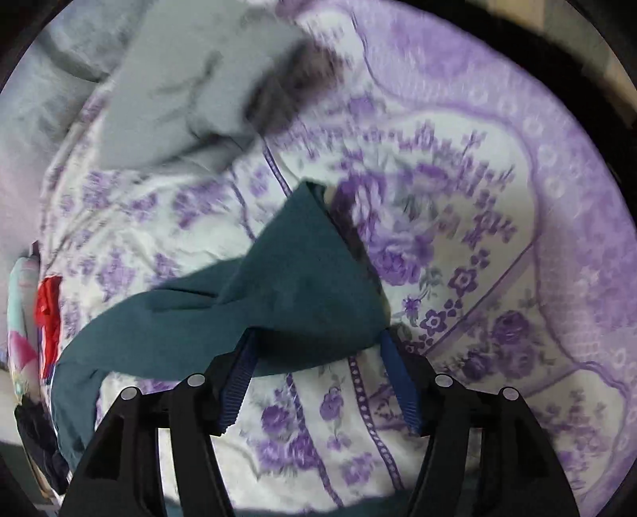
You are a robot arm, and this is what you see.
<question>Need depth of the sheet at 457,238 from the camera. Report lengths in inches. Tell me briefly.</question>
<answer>I'd say 4.6 inches.</answer>
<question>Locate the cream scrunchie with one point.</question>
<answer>I'd need a view that shows the cream scrunchie, and this one doesn't.</answer>
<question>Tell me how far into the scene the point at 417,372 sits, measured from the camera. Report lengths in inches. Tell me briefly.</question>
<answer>I'd estimate 3.1 inches.</answer>
